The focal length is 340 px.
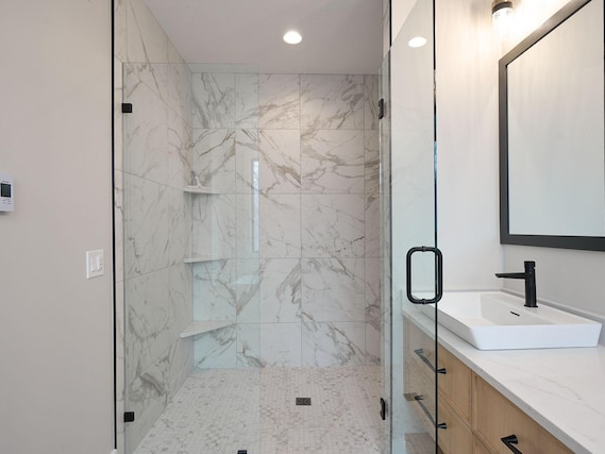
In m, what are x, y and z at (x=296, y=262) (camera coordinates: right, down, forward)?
(-0.06, 0.32, 3.14)

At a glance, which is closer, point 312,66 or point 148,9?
point 148,9

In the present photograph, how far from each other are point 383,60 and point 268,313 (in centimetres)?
226

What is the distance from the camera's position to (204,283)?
204cm

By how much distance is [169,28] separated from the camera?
2.38 meters

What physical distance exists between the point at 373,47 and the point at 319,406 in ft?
8.87

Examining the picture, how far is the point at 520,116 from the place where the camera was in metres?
1.76

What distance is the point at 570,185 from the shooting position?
1.48m

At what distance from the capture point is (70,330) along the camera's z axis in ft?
4.72

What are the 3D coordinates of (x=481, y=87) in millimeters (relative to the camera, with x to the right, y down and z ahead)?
(1031, -804, 1939)

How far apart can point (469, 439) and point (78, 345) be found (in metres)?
1.60

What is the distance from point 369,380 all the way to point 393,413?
1096 millimetres

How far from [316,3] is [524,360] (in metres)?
2.17

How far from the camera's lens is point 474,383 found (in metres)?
1.15

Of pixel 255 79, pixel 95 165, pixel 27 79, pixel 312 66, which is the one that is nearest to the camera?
pixel 27 79

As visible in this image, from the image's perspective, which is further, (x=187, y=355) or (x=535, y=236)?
(x=187, y=355)

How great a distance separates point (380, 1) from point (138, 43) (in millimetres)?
1473

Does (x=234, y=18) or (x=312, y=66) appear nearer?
(x=234, y=18)

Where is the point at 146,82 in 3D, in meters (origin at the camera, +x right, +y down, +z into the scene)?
(-0.90, -0.83, 1.99)

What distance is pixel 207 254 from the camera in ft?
6.45

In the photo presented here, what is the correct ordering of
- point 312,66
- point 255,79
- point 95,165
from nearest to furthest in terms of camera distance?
point 95,165 → point 255,79 → point 312,66

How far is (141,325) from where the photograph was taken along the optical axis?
6.46 feet

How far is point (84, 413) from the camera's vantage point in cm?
153
